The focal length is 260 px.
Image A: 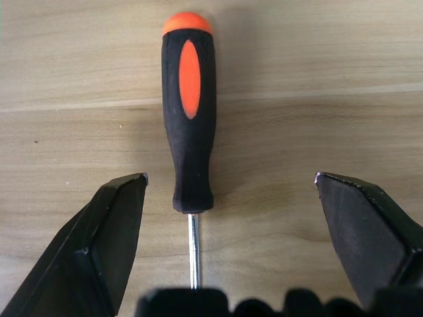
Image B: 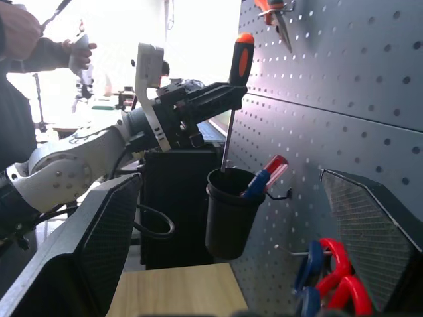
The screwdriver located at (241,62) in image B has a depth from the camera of 0.276 m.
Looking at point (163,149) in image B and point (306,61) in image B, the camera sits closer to point (163,149) in image B.
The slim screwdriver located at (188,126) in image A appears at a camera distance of 0.113 m.
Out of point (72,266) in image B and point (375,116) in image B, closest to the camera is point (72,266) in image B.
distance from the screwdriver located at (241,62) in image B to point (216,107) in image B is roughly 0.054 m
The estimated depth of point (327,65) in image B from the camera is 0.304 m.
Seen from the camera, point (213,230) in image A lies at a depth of 0.123 m.
